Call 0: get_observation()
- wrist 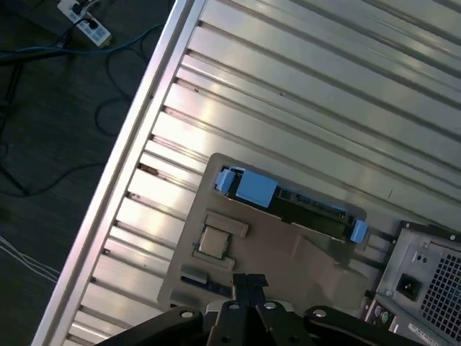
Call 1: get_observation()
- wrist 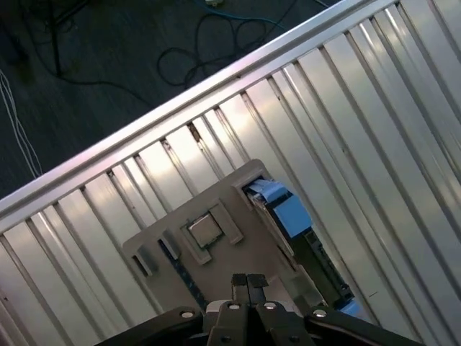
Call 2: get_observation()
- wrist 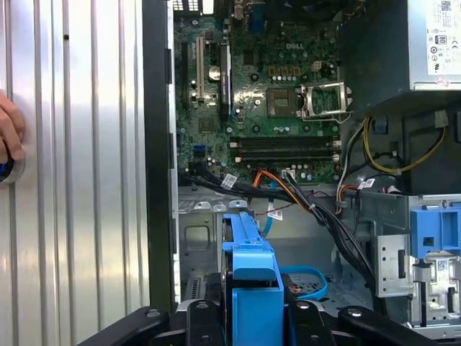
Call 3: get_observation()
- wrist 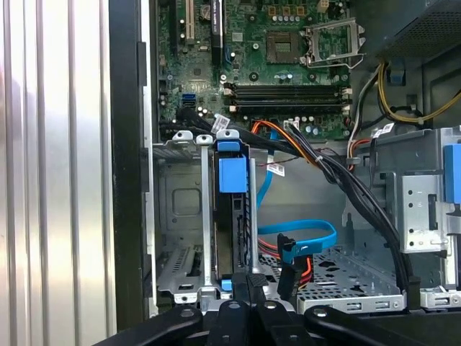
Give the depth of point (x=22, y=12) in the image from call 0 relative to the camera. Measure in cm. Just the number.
110.7

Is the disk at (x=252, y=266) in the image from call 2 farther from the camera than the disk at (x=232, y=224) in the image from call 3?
No

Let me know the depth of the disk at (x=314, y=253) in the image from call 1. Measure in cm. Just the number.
21.8

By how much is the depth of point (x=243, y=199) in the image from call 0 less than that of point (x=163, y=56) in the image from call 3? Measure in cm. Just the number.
13.7

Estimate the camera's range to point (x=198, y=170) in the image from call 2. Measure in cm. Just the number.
36.1

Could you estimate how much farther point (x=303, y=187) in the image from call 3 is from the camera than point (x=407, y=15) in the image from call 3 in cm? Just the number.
11.5

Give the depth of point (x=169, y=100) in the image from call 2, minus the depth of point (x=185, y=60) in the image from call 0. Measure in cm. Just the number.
-11.2

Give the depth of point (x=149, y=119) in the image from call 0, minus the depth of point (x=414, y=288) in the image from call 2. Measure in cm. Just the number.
8.4

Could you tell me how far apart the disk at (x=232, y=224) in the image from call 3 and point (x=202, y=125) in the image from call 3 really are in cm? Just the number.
11.9

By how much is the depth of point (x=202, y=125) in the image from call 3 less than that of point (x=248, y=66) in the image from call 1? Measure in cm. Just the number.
7.1

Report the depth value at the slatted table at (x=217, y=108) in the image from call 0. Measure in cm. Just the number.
36.8

